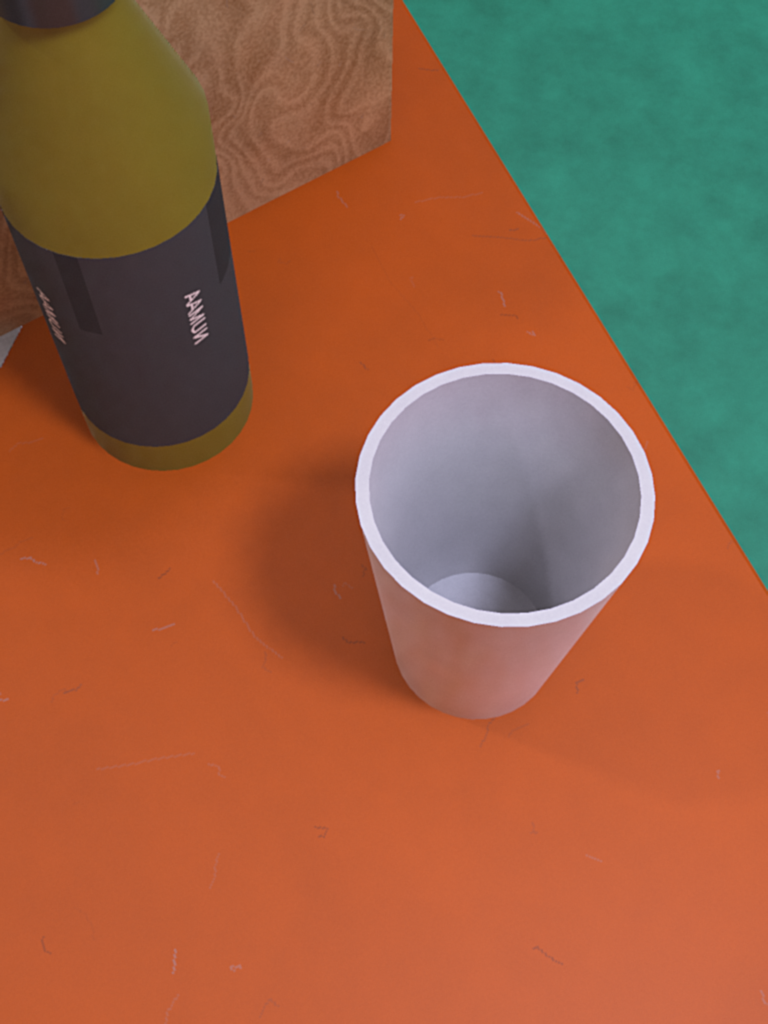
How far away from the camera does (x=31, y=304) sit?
1.313 feet

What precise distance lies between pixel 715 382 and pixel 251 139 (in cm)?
109.8

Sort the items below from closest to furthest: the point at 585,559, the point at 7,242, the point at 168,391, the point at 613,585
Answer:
1. the point at 613,585
2. the point at 585,559
3. the point at 168,391
4. the point at 7,242

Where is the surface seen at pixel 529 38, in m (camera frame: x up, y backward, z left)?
(0.644, -1.665, -0.198)

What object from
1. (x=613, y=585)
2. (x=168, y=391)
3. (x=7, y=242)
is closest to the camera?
(x=613, y=585)

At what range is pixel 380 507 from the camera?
0.957ft

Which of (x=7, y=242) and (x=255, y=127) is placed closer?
(x=7, y=242)

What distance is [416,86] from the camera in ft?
1.500

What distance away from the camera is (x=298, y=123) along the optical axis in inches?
16.08

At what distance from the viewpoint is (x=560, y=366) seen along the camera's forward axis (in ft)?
1.314

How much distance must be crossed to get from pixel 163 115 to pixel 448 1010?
0.227 meters

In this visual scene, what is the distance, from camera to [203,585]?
36.4 cm

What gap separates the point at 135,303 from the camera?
0.306m

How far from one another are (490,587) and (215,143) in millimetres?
168

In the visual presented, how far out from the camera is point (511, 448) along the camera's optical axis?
1.015 feet

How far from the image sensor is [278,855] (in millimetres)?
328

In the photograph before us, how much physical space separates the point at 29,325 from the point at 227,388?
8.8 cm

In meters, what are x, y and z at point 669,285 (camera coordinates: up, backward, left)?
(0.273, -1.476, -0.344)

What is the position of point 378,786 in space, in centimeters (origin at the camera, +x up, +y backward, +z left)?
(-7.5, -33.6, 0.2)

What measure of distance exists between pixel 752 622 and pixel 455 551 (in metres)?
0.091

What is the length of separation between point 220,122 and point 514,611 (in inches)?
7.05
